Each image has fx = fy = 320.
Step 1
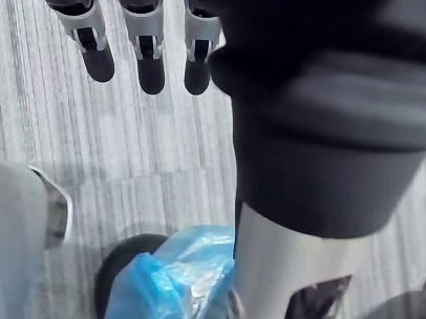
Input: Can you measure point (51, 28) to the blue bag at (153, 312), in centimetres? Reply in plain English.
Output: The direct distance between point (51, 28) and the blue bag at (153, 312) works out to 43.4 centimeters.
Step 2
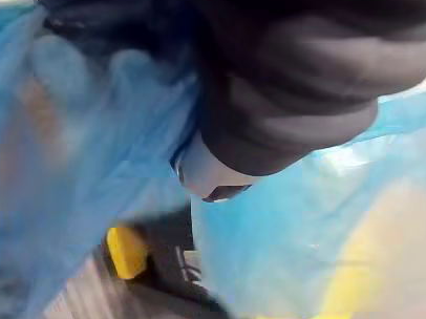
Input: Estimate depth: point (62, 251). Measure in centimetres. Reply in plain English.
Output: Along the camera's viewing axis, point (62, 251) is 15.5 centimeters out.
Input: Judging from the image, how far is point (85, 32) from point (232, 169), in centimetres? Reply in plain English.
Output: Point (85, 32) and point (232, 169) sit about 6.1 centimeters from each other.
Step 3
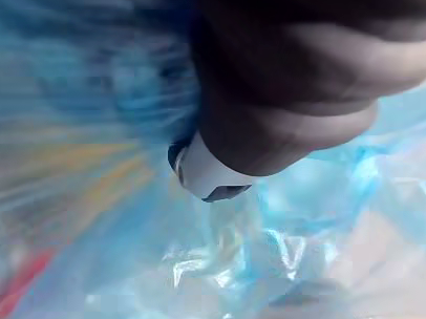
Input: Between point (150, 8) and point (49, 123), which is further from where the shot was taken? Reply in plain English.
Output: Of point (49, 123) and point (150, 8), the camera is farther from point (49, 123).
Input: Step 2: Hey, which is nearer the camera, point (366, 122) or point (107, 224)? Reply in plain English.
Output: Of the two, point (366, 122) and point (107, 224), the one nearest the camera is point (366, 122).
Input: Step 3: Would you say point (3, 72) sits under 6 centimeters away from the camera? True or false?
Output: false
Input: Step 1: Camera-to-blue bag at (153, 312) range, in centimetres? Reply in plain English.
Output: The distance from the camera to the blue bag at (153, 312) is 22.4 centimeters.
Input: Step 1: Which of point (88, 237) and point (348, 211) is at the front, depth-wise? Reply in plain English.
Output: In the comparison between point (88, 237) and point (348, 211), the closer to the camera is point (348, 211).
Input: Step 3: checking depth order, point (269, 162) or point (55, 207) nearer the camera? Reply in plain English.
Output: For point (269, 162) versus point (55, 207), closer to the camera is point (269, 162).
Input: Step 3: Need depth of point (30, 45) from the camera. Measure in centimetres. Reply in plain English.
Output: Along the camera's viewing axis, point (30, 45) is 12.2 centimeters out.
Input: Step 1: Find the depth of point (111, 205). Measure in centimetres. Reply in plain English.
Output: From the lens, point (111, 205) is about 50.2 centimeters away.
